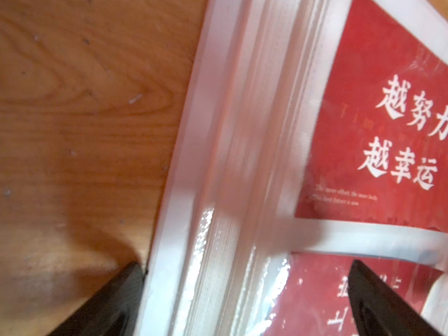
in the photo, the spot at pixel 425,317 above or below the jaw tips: below
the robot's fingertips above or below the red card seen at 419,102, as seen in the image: below
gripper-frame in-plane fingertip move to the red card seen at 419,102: right: 10.3 centimeters, then up: 5.4 centimeters
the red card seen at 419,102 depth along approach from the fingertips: 6.2 centimeters
